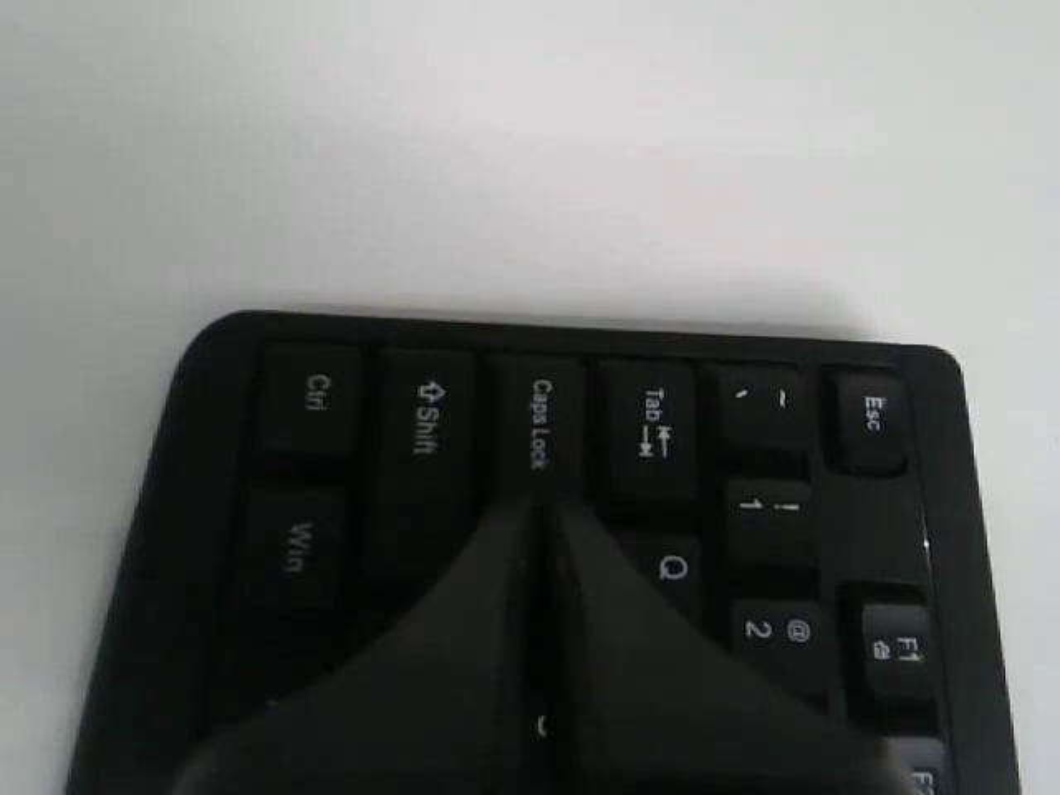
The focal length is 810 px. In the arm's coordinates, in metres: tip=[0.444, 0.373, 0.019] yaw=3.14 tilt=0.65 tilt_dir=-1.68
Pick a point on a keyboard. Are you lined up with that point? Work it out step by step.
Keyboard: pixel (782, 481)
Spot straight below the gripper: (521, 595)
Error right in the picture: about 0.042 m
Error up in the picture: about 0.019 m
Picture right, in the arm's axes = (cos(yaw), sin(yaw)) = (cos(3.14), sin(3.14)) = (-1.000, 0.002)
Picture up, in the arm's axes = (-sin(yaw), cos(yaw)) = (-0.002, -1.000)
Move = error right * picture right + error up * picture up = 0.042 * (-1.000, 0.002) + 0.019 * (-0.002, -1.000) = (-0.042, -0.019) m
Goal = tip + move = (0.444, 0.373) + (-0.042, -0.019) = (0.402, 0.354) m
Length of the move = sqrt((-0.042)^2 + (-0.019)^2) = 0.046 m
Lined up (within 0.02 m)? 0.046 >= 0.02, so no
